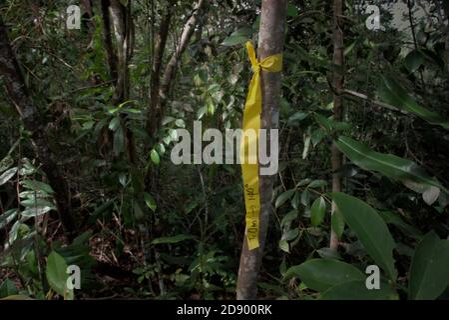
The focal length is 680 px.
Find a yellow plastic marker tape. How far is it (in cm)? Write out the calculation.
Position in the image: (252, 140)
Endpoints: (248, 248), (250, 44)
Apparent size = √((250 − 248)² + (248 − 44)²) = 204 px
Actual size ≈ 32.5 cm
Depth = focal length × actual size / apparent size = 680 × 32.5 / 204 = 108.3 cm
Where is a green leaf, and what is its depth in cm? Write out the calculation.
Position in the image: (368, 230)
Endpoints: (340, 192), (396, 275)
Apparent size = √((396 − 340)² + (275 − 192)²) = 100 px
Actual size ≈ 14.8 cm
Depth = focal length × actual size / apparent size = 680 × 14.8 / 100 = 100.6 cm
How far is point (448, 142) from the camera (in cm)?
133.9
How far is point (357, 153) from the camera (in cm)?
114.0
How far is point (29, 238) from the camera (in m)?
1.362
